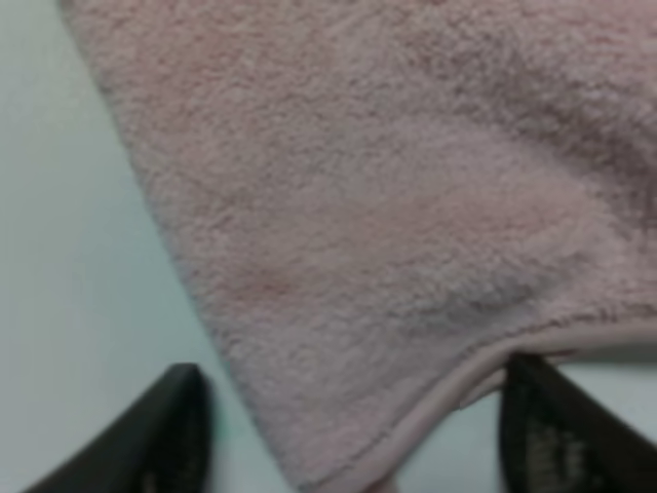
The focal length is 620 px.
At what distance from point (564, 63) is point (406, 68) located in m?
0.026

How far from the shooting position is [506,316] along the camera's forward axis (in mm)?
108

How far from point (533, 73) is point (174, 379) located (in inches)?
3.14

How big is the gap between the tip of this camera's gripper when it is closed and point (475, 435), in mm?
26

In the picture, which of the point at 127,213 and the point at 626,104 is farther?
the point at 127,213

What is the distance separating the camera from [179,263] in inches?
4.41

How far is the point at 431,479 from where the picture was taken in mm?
125

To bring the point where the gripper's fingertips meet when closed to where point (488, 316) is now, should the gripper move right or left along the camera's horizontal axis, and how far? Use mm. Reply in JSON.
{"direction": "right", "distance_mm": 24}

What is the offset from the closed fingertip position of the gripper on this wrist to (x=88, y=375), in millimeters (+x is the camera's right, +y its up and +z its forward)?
(-51, 6, 3)

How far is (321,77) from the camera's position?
108 millimetres

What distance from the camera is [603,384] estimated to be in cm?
12.4

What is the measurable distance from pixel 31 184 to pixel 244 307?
48 millimetres

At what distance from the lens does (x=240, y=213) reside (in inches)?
4.34

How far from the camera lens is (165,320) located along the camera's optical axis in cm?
12.2

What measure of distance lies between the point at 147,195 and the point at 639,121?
83mm

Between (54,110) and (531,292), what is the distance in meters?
0.093

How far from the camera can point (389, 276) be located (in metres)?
0.109

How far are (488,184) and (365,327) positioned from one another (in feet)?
0.108

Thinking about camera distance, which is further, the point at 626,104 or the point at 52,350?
the point at 52,350

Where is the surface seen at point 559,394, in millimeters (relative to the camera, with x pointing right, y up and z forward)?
(37, -23, 100)

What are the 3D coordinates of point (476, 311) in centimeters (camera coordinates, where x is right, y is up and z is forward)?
(2.6, -1.1, 10.8)

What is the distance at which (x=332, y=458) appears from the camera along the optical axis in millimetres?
109

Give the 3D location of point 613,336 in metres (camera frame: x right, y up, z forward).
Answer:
(0.048, -0.014, 0.105)
